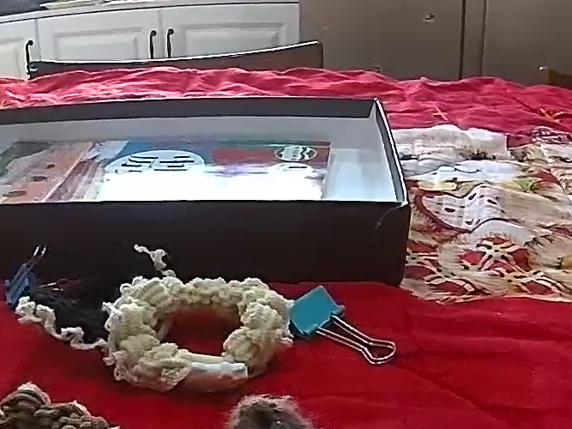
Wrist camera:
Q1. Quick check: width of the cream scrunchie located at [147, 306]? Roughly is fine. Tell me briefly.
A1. 7 centimetres wide.

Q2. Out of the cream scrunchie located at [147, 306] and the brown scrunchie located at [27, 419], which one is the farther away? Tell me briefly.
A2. The more distant is the cream scrunchie.

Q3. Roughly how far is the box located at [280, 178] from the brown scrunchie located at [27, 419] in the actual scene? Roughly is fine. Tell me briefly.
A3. They're about 25 centimetres apart.

